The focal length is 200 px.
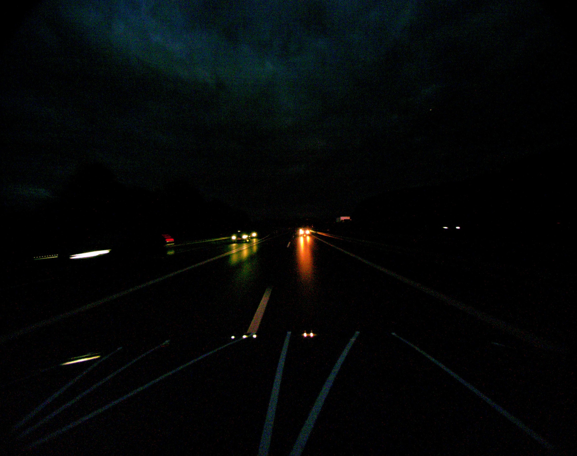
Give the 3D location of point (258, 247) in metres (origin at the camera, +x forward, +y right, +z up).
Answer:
(17.70, -2.70, -1.54)

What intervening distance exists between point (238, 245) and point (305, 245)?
6.89 metres

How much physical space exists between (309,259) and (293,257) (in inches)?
48.6

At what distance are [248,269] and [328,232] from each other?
20.3 m

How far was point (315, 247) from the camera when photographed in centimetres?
1648

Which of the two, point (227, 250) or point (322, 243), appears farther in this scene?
point (322, 243)

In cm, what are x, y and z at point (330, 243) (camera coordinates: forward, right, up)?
(1993, 403, -125)

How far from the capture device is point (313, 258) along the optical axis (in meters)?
10.8

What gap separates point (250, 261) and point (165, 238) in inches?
176

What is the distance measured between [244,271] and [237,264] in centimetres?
198

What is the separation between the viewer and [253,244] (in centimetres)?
2137

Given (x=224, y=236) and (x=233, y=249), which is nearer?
(x=233, y=249)

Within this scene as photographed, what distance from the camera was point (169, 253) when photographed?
10.2m

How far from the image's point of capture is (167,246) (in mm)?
10139

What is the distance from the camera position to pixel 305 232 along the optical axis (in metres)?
44.6

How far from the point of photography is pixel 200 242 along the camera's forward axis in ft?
72.8

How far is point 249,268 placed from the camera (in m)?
8.64

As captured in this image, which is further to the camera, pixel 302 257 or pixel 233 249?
pixel 233 249

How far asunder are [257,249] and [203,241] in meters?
10.1

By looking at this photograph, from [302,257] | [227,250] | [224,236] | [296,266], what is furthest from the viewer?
[224,236]

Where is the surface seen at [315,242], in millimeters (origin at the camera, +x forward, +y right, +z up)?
(22063, 2869, -1292)

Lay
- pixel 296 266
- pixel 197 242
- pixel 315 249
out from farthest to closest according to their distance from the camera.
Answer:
pixel 197 242 > pixel 315 249 > pixel 296 266

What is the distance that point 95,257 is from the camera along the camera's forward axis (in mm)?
6501
